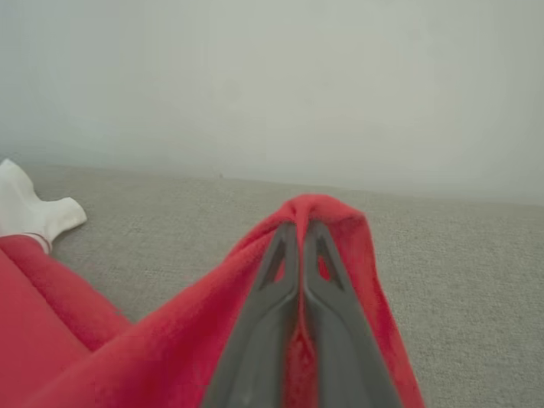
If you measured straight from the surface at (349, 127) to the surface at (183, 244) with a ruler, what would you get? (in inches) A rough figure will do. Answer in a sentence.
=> Measured in 3D, the distance from the surface at (349, 127) to the surface at (183, 244) is 10 in.
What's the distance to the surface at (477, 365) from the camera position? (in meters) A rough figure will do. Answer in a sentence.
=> The camera sees the surface at (477, 365) at a depth of 0.20 m.
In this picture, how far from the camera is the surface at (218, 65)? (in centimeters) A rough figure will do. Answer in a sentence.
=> The camera sees the surface at (218, 65) at a depth of 46 cm.
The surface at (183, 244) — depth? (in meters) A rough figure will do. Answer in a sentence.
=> In this image, the depth of the surface at (183, 244) is roughly 0.31 m.
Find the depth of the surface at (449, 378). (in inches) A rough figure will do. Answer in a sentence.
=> The z-distance from the camera to the surface at (449, 378) is 8 in.
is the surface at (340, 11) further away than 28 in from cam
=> No.
